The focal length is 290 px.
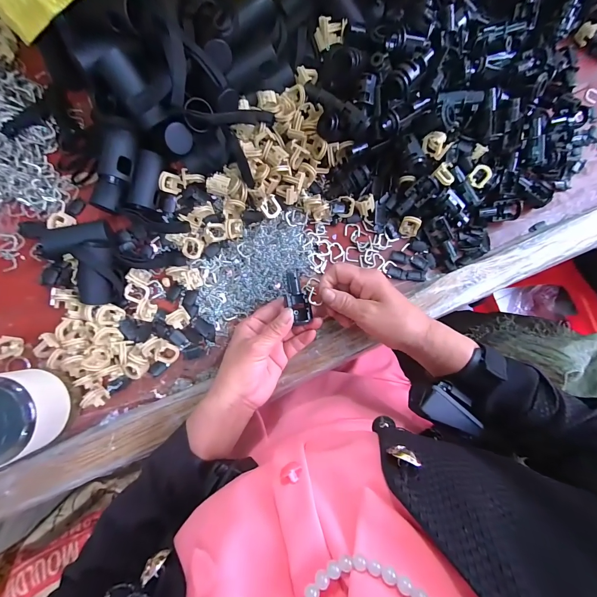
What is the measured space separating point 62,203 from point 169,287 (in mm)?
156

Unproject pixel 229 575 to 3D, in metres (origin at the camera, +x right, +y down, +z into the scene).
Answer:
(-0.035, 0.140, 0.147)

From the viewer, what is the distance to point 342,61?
311 mm

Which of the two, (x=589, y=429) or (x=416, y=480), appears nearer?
(x=416, y=480)

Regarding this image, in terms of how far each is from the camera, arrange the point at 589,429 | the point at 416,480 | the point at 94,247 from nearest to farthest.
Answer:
1. the point at 416,480
2. the point at 589,429
3. the point at 94,247

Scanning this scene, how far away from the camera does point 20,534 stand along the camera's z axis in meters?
0.584

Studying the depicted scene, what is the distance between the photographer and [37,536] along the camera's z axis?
2.075 ft

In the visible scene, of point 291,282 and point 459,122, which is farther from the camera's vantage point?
point 459,122

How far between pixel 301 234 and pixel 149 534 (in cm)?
31.2

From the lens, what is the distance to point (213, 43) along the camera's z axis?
282mm

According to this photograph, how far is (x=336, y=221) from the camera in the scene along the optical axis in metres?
0.364

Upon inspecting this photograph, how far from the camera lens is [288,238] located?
1.132 ft

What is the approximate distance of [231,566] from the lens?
0.151 meters

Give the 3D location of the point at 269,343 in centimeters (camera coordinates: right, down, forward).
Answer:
(-2.8, 4.3, 27.7)

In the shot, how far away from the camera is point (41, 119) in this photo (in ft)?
1.109

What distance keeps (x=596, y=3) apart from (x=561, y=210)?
0.271 metres

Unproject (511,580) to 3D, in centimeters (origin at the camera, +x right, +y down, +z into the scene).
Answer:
(9.3, 12.3, 12.7)

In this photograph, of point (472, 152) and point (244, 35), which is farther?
point (472, 152)

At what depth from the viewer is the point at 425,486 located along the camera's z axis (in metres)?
0.166

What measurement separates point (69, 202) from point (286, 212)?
25.3 centimetres

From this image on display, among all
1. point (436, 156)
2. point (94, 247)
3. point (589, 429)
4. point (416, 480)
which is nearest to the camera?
point (416, 480)

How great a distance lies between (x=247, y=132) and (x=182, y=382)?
0.298 metres

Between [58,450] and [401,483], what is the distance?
1.092 feet
